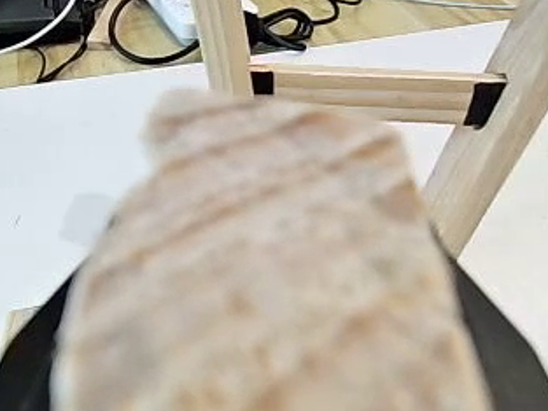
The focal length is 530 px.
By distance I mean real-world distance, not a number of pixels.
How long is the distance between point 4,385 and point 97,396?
1.1cm

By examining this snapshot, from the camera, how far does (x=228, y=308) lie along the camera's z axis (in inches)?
2.64

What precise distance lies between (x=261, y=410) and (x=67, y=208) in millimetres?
328

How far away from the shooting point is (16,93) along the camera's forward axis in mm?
440

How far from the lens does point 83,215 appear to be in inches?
13.87

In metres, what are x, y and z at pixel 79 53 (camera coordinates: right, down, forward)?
(-0.184, -0.145, 0.495)

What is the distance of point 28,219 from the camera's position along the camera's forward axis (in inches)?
13.69

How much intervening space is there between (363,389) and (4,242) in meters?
0.326

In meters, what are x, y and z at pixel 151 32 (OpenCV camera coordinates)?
(-0.125, -0.178, 0.532)

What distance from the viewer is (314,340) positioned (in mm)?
65

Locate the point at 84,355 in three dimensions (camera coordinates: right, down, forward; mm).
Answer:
(-22, 17, 63)

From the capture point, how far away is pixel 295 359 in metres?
0.063

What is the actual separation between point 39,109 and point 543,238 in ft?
1.295

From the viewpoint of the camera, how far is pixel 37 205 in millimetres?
355

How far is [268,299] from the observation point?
68mm

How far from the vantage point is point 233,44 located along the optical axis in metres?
0.143
